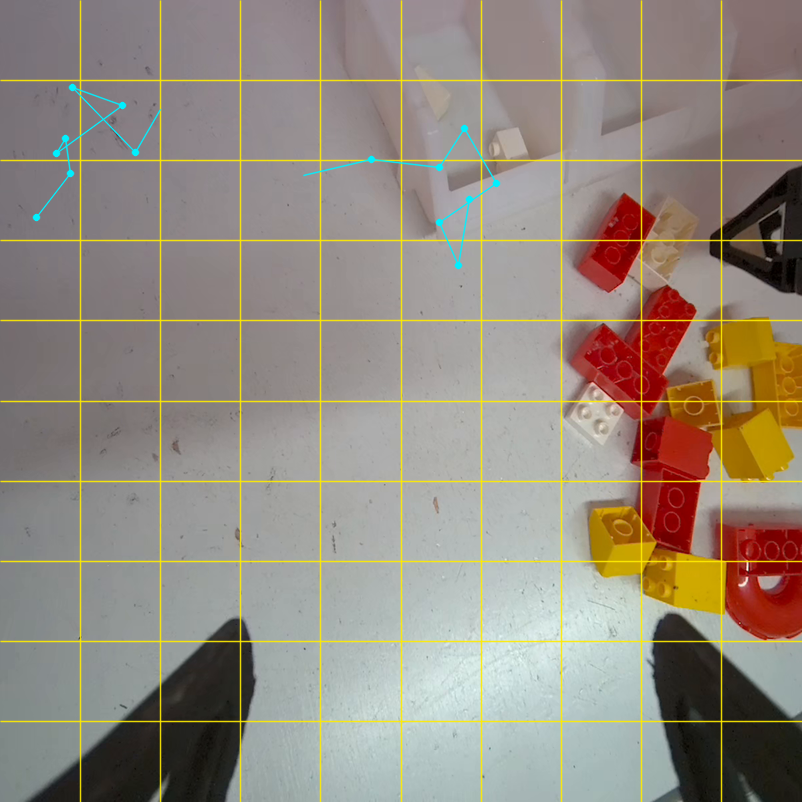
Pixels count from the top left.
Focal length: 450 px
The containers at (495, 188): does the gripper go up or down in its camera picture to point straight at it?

Up.

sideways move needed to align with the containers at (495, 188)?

1.4 in right.

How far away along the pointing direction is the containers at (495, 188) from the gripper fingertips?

10.5 in.

